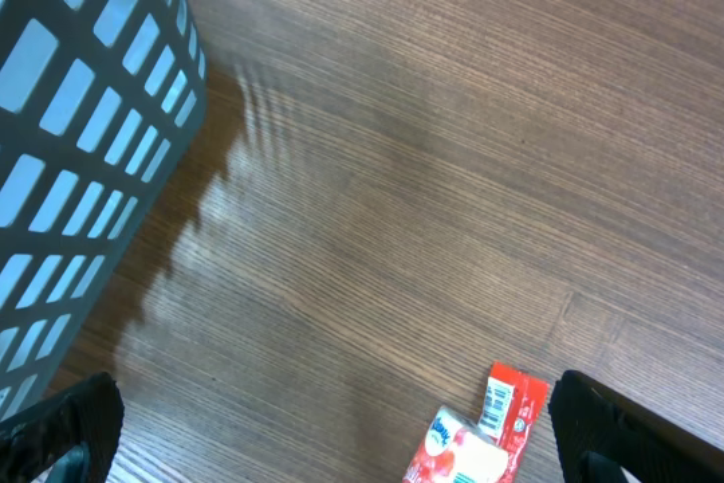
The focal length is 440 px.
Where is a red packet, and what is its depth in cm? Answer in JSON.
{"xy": [515, 400], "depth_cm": 27.4}
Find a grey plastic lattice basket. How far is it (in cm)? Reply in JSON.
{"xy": [56, 82], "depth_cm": 13.9}
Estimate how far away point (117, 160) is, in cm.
19.8
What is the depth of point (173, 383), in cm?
27.9
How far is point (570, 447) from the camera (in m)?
0.088
